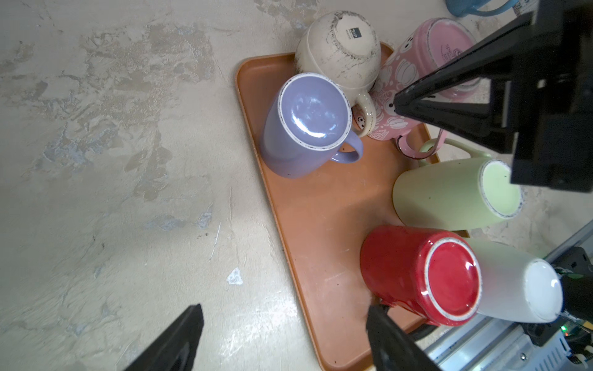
If the gripper moves 10 cm in the direction it points, is it still short of the orange tray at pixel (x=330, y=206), or not?
A. No B. Yes
B.
Give the two-axis move, ignoring depth, that centers the gripper on the purple mug.
A. right by 2.3 cm / down by 4.1 cm B. right by 2.3 cm / up by 4.1 cm C. left by 2.3 cm / down by 4.1 cm D. left by 2.3 cm / up by 4.1 cm
B.
Along the approach direction, how far must the gripper still advance to reach the handle at pixel (x=344, y=157)?
A. 18.3 cm B. 26.8 cm
A.
What lateral offset do the fingertips have to make up to be aligned with the handle at pixel (x=344, y=157)?
A. right by 7.9 cm B. left by 7.9 cm
A.
For alignment with the orange tray, what lateral step should the arm take?
A. left by 6.3 cm B. right by 6.3 cm
B.
Would the gripper still be short of the purple mug after advancing 6 cm in the direction it points?
A. No B. Yes
B.
